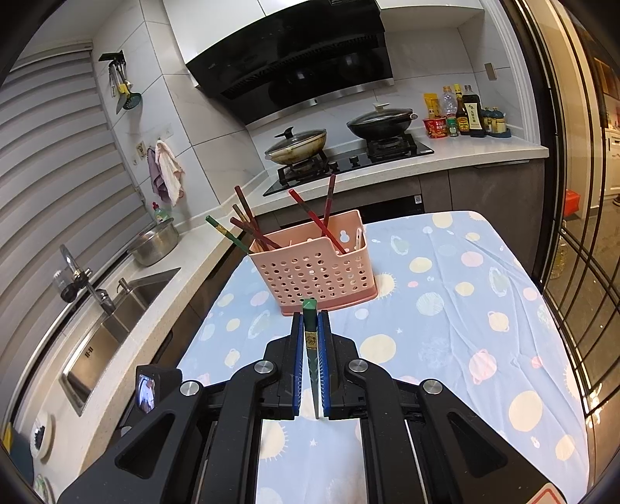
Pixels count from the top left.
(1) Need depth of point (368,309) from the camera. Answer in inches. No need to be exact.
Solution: 15
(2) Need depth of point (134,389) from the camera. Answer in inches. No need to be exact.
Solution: 14
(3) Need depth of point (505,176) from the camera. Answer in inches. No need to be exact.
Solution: 26
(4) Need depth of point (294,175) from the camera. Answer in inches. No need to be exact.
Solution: 44
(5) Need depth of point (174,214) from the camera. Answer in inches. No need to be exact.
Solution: 42
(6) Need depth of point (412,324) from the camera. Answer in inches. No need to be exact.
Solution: 13
